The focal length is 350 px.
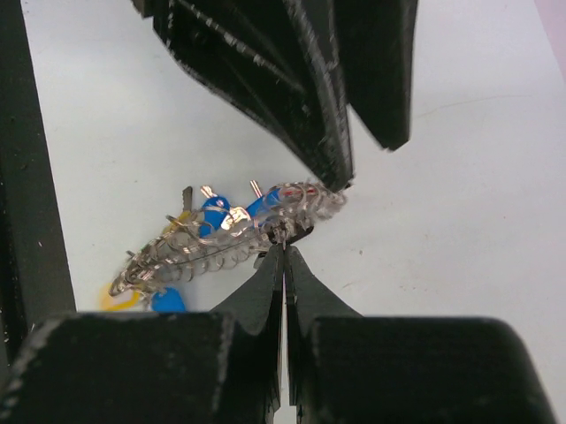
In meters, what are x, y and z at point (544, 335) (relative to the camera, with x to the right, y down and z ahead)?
(0.317, 0.149, 0.421)

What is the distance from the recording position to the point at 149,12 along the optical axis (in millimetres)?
114

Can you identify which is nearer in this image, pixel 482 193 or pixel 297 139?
pixel 297 139

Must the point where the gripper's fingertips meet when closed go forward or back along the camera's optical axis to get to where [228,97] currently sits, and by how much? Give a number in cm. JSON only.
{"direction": "back", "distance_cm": 2.2}

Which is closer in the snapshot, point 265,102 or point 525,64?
point 265,102

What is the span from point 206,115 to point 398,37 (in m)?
0.231

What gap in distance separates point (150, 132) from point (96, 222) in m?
0.087

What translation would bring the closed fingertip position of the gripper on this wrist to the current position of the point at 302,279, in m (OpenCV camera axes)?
(0.006, 0.003, -0.046)

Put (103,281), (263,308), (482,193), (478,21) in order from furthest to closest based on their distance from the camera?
(478,21), (482,193), (103,281), (263,308)

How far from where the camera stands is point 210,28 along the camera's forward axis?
11.3 cm

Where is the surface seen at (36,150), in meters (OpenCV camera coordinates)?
(-0.197, -0.050, 0.269)

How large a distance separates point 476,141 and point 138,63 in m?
0.402

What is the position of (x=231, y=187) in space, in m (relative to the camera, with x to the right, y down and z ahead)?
(-0.050, -0.024, 0.312)

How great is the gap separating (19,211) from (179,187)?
4.60 inches

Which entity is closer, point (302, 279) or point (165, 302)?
point (302, 279)

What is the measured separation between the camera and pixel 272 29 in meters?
0.095

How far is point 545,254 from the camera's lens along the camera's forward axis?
0.449 metres

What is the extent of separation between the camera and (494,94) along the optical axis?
47.3 cm

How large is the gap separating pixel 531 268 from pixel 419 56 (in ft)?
0.999

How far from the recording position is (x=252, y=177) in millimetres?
321

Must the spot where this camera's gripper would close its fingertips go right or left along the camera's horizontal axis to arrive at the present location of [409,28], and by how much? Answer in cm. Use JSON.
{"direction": "right", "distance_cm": 4.3}

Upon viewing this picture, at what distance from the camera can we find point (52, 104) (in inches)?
10.82

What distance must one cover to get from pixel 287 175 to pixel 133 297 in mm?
171

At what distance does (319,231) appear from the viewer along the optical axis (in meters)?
0.338

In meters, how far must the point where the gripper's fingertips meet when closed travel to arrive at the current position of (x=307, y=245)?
0.184

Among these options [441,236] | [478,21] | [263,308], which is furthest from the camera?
[478,21]

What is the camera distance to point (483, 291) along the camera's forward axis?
39.9 cm
